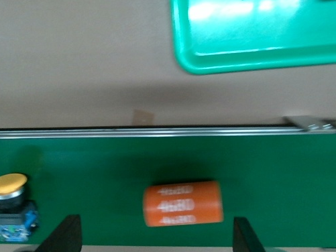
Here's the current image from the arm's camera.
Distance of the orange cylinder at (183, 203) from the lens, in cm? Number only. 27.7
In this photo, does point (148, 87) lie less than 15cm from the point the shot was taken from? Nope.
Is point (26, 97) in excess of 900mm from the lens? Nope.
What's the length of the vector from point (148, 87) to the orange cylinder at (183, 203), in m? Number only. 0.156
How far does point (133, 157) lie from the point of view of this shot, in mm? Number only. 298
